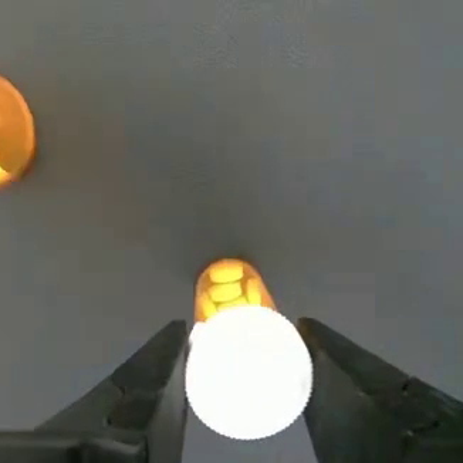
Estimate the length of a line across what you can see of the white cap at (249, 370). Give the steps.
Real size ~ 2.6 cm
Edges: (249, 306), (249, 439)
Size in pixels = 439 - 306 = 133 px
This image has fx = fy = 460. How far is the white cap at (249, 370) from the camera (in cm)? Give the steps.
Distance = focal length * real size / size in pixels = 460 * 2.6 / 133 = 9.0 cm
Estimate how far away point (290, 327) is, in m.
0.090
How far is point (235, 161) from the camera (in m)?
0.152
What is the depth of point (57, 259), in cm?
16.3
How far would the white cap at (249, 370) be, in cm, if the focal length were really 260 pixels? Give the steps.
Distance = focal length * real size / size in pixels = 260 * 2.6 / 133 = 5.1 cm
